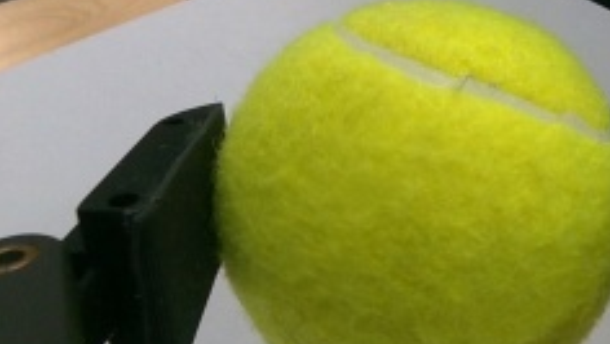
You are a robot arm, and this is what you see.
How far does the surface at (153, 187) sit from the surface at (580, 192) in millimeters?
60 mm

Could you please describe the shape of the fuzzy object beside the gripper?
It is round, like a sphere.

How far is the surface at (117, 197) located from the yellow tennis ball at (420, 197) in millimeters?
42 mm

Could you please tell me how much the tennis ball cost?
I'm sorry, but I can't tell the ball's price from the photo.

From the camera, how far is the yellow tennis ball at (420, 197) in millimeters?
73 mm

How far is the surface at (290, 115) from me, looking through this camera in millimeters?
84 mm

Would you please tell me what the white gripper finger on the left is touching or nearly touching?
The gripper finger on the left is actually black, and it is right up against the tennis ball.

